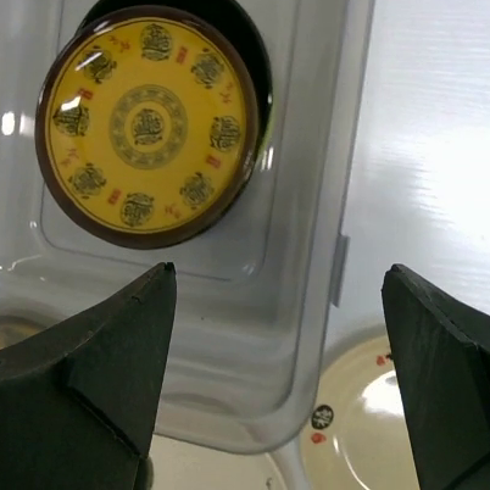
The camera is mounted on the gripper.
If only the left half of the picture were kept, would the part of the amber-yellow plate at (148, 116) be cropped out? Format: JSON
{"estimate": "no"}
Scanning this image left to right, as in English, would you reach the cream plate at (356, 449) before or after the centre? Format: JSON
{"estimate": "after"}
